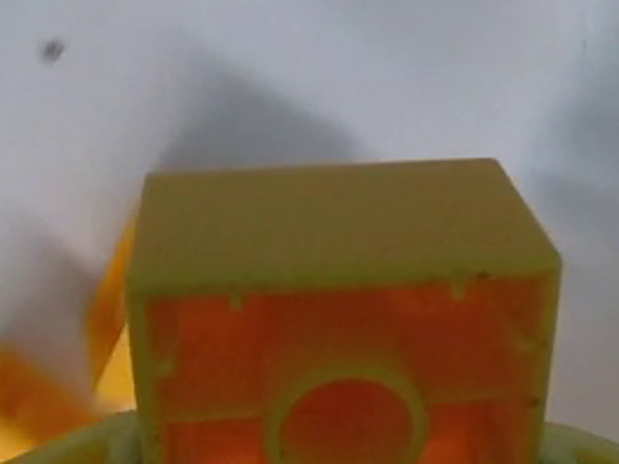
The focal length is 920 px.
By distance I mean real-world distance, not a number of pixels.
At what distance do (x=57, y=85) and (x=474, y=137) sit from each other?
3.45 inches

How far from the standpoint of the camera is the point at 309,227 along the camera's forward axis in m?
0.07

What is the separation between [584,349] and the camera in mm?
187

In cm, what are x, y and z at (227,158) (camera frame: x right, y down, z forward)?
(-1.7, -1.5, 18.7)

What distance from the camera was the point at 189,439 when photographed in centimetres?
7.1

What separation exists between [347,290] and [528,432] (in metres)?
0.02

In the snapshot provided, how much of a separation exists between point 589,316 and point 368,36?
0.240ft

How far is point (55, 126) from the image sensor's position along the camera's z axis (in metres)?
0.17

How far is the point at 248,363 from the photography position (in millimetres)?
68

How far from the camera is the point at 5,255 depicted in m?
0.18

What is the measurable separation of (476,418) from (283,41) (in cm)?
12.3

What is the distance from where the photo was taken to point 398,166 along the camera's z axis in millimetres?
81

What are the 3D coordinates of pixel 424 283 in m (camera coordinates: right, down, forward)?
(0.008, 0.004, 0.066)

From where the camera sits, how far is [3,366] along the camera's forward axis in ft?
0.58

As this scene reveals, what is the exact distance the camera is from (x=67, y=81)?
0.17 metres

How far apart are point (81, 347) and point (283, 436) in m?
0.13

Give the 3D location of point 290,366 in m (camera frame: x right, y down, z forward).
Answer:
(-0.001, 0.010, 0.068)

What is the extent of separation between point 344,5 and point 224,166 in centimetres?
4.1
